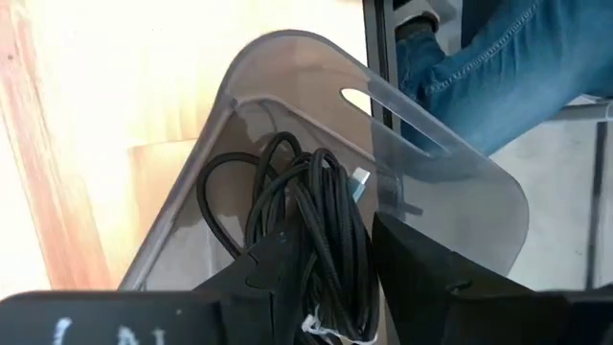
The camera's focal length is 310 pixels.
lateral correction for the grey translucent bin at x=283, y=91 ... Left
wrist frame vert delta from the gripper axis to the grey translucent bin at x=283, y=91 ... Up 0.040 m
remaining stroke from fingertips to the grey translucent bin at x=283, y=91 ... 0.090 m
